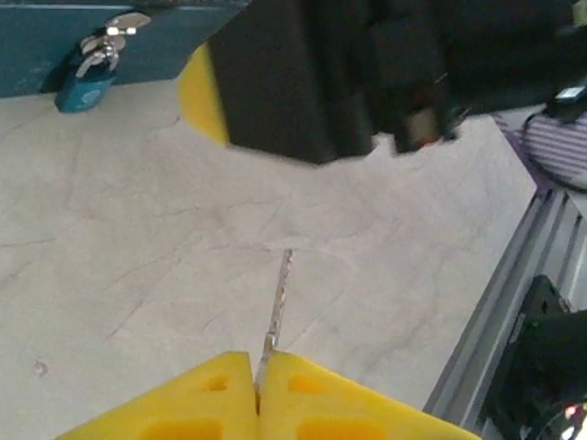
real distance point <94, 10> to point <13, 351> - 13.9 cm.
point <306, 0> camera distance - 17.0 cm.
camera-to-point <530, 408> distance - 44.9 cm.
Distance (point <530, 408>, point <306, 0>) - 38.9 cm.
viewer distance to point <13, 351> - 21.9 cm.
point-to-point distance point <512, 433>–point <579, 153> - 42.5 cm.
